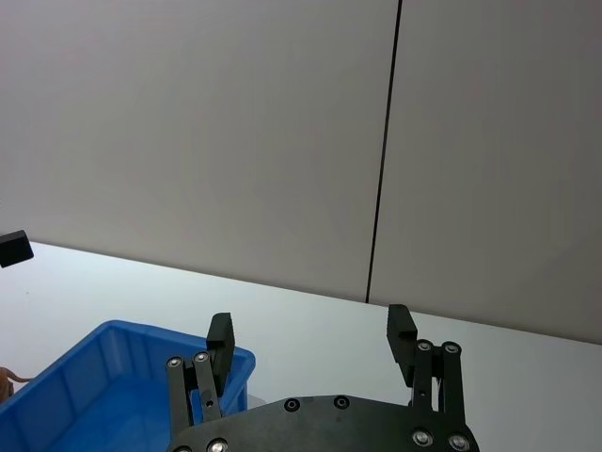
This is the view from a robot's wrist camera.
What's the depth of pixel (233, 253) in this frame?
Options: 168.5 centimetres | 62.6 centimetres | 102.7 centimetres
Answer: 62.6 centimetres
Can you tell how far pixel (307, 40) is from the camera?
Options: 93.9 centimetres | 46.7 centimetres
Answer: 46.7 centimetres
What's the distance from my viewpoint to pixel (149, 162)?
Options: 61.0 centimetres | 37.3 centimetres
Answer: 61.0 centimetres
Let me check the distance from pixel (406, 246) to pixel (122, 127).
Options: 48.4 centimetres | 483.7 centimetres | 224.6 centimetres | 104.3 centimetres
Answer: 48.4 centimetres
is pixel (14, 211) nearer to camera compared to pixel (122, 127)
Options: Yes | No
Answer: No
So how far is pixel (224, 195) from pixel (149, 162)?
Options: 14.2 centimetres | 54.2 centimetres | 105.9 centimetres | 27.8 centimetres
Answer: 14.2 centimetres
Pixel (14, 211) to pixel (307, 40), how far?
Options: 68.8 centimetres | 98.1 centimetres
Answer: 68.8 centimetres
